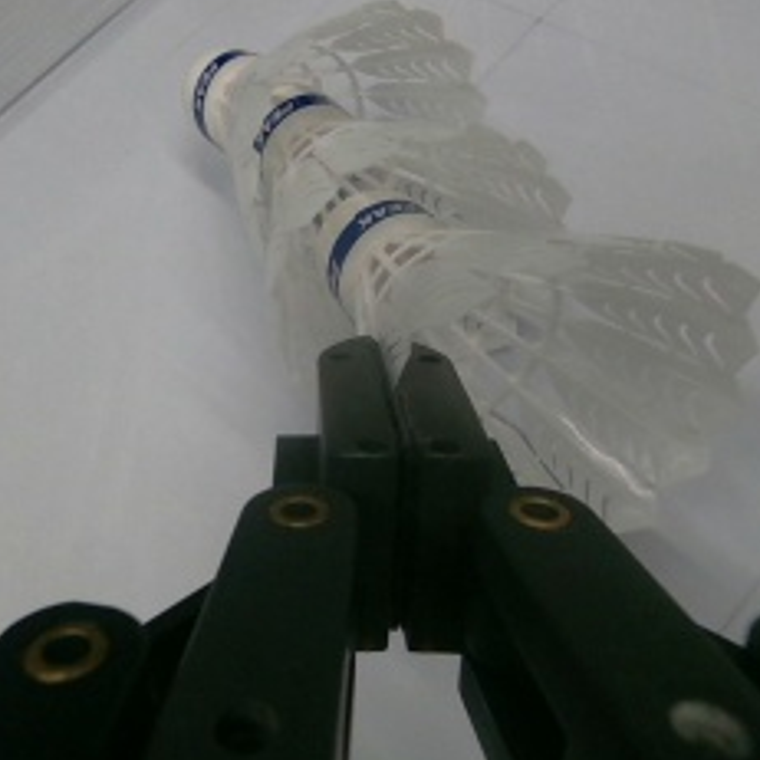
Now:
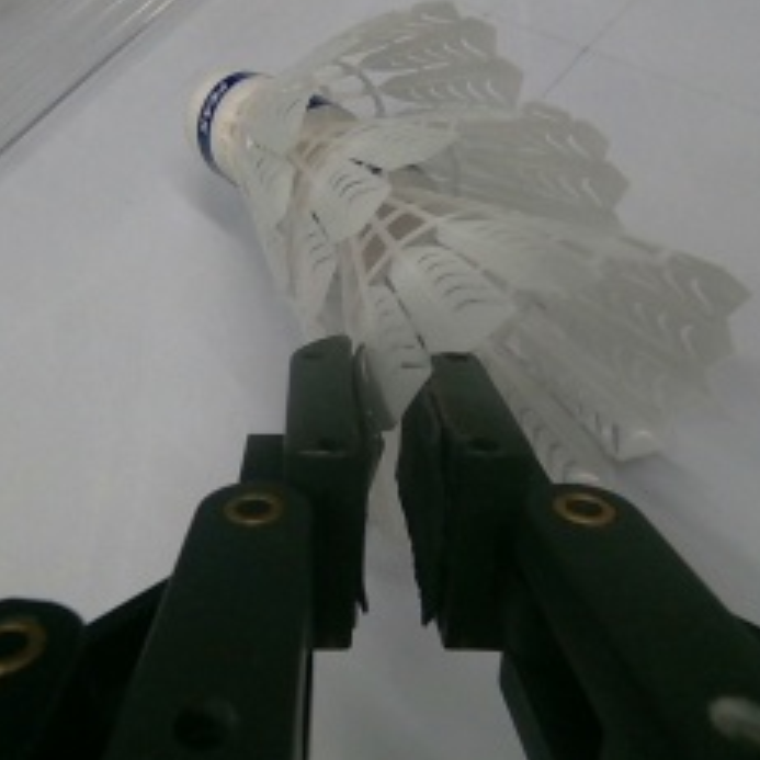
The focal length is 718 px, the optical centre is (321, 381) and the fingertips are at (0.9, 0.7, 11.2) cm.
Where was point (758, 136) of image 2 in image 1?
[684, 102]
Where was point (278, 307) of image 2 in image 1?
[265, 275]
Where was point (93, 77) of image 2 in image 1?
[94, 38]
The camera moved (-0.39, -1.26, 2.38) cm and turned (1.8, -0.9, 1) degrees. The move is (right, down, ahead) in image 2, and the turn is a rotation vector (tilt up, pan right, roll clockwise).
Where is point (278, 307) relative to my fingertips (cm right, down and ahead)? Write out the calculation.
Match in image 1: (265, 275)
Lens distortion: small
Corrected for the turn = (265, 275) rotated by (-1.8, 0.9, -1) degrees = (275, 299)
Parallax in y = 299 − 307 = -8 px, too small to triangulate
Depth ≈ 16.5 cm
Right of the camera = (x − centre x) × depth / focal length = (278 − 321) × 16.5 / 718 = -1.0 cm
Down from the camera = (y − centre y) × depth / focal length = (307 − 381) × 16.5 / 718 = -1.7 cm
Offset = (right, down, depth) − fingertips = (-1.0, -1.7, 16.5) − (0.9, 0.7, 11.2) = (-1.9, -2.4, 5.3) cm
Would closing now pinch that exact spot? no
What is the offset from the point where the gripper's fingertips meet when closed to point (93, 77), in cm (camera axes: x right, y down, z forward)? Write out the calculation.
Match in image 1: (94, 38)
Lens distortion: small, but the point shifts too little to triangulate reliably
Depth ≈ 21.9 cm
Right of the camera = (x − centre x) × depth / focal length = (93 − 321) × 21.9 / 718 = -7.0 cm
Down from the camera = (y − centre y) × depth / focal length = (77 − 381) × 21.9 / 718 = -9.3 cm
Offset = (right, down, depth) − fingertips = (-7.0, -9.3, 21.9) − (0.9, 0.7, 11.2) = (-7.9, -10.0, 10.7) cm
Would closing now pinch that exact spot? no
